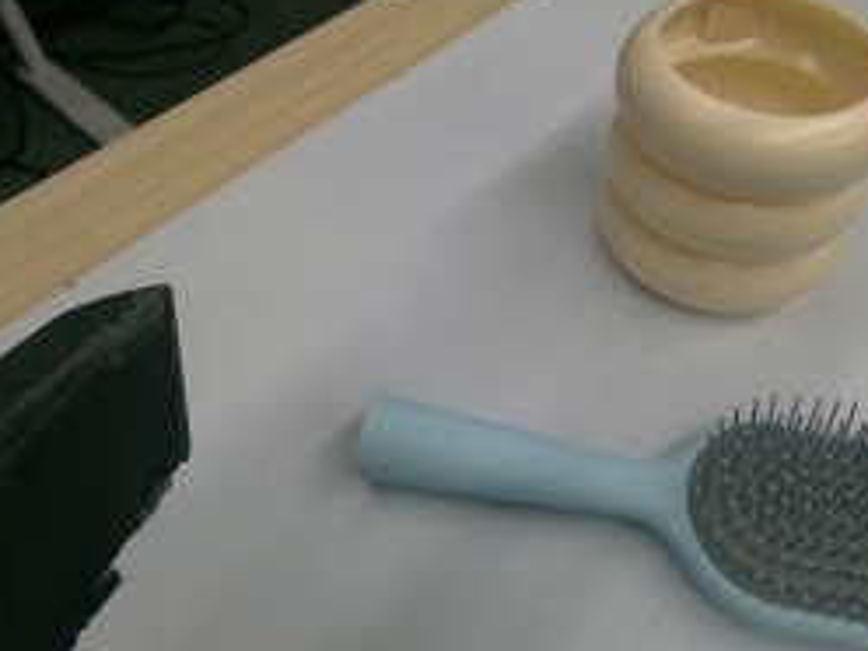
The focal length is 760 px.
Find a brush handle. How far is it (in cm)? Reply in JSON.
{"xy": [432, 449], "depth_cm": 25.6}
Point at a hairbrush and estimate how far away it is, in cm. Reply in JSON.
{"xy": [824, 533], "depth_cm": 23.2}
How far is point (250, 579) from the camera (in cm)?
25.1
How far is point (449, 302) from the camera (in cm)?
32.3
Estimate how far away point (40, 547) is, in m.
0.062
